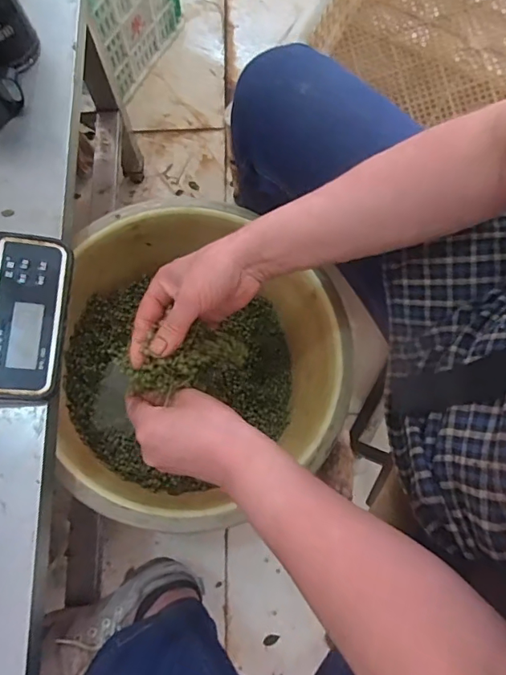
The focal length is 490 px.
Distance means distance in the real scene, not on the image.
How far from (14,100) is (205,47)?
0.762 meters

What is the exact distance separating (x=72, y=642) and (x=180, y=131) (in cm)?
93.7

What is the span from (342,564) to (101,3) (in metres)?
0.977

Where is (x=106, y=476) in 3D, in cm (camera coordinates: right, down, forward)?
(-16.4, 15.4, 55.1)

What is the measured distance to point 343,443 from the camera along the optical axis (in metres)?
0.710

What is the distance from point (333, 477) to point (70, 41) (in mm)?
629

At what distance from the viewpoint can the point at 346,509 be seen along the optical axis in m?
0.362

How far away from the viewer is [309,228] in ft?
1.292

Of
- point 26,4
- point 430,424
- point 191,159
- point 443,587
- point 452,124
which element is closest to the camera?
point 443,587

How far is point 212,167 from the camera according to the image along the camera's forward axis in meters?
1.025

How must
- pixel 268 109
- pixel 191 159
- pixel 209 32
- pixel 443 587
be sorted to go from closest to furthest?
1. pixel 443 587
2. pixel 268 109
3. pixel 191 159
4. pixel 209 32

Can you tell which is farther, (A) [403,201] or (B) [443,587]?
(A) [403,201]

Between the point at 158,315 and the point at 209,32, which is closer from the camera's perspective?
the point at 158,315

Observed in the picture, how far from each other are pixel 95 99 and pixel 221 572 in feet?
2.640

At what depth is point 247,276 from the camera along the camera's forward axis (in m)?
0.417

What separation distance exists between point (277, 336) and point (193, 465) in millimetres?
332

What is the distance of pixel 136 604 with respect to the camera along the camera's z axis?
1.832 feet

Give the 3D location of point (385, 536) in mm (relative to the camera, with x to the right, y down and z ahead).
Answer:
(90, 135, 347)

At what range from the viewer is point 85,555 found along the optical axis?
2.065 ft

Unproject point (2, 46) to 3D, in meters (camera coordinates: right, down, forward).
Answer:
(-0.268, -0.312, 0.503)

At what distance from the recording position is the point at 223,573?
2.745 ft

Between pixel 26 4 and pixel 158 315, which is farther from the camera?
pixel 26 4

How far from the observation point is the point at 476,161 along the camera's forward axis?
1.171 ft
